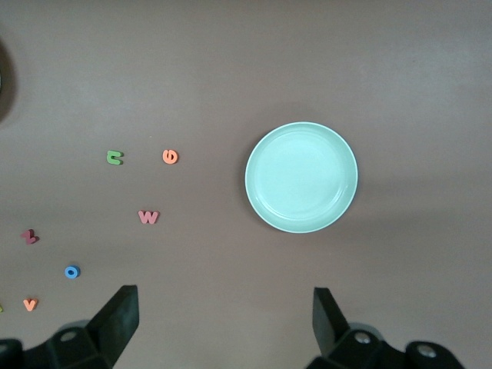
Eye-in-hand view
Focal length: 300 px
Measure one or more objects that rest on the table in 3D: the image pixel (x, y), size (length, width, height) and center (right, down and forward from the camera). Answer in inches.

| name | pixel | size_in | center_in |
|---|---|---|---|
| turquoise plate | [300, 177] | [7.6, 7.6, 0.8] | [3.9, -0.4, 21.1] |

